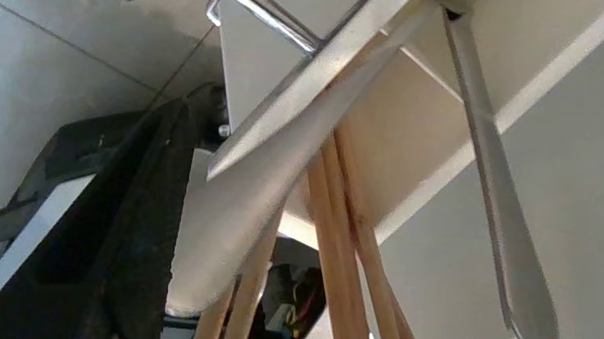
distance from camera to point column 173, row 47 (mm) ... 773
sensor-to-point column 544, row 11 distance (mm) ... 207
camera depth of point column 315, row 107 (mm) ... 179
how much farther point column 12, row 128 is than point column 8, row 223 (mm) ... 180
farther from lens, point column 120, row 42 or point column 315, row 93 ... point column 120, row 42
